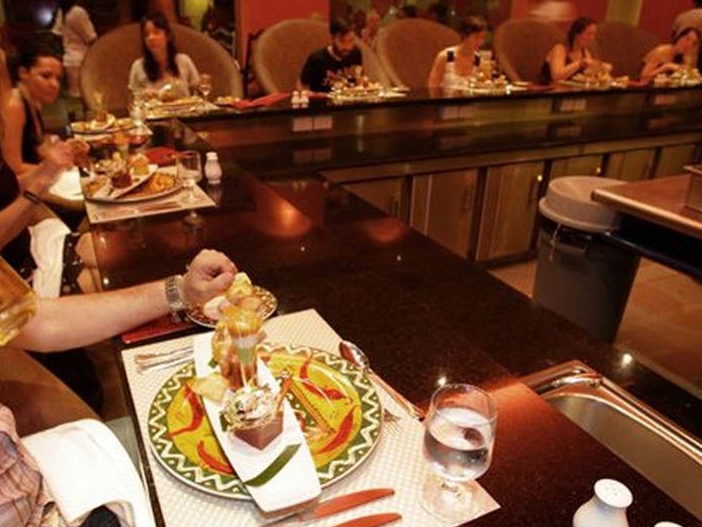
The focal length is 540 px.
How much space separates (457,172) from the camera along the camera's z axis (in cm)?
347

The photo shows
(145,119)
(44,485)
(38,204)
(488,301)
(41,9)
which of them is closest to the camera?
(44,485)

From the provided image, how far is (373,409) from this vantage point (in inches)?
35.7

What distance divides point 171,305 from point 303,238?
22.2 inches

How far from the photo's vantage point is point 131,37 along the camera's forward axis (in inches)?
167

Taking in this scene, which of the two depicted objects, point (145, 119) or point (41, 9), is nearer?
point (145, 119)

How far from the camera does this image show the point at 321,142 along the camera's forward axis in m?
3.43

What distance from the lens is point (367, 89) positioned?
3.92m

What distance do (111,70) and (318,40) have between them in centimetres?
182

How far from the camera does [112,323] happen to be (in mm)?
1199

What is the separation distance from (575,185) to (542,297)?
22.0 inches

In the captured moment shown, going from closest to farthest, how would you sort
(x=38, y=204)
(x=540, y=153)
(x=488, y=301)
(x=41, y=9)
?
1. (x=488, y=301)
2. (x=38, y=204)
3. (x=540, y=153)
4. (x=41, y=9)

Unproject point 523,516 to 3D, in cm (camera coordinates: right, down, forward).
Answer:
(24, 36, 78)

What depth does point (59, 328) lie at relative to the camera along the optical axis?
4.03 ft

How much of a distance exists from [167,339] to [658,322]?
10.8 feet

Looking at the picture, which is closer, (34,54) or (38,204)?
(38,204)

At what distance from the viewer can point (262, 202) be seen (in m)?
1.96

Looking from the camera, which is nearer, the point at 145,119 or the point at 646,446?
the point at 646,446

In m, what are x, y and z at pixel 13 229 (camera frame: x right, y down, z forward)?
(-1.32, -0.13, 2.03)

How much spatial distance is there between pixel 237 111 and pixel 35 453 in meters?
2.38

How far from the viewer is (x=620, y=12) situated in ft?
30.6

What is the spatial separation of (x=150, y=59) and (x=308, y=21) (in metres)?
1.53

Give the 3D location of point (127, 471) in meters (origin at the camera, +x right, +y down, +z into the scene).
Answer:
(-0.48, 0.45, 1.12)
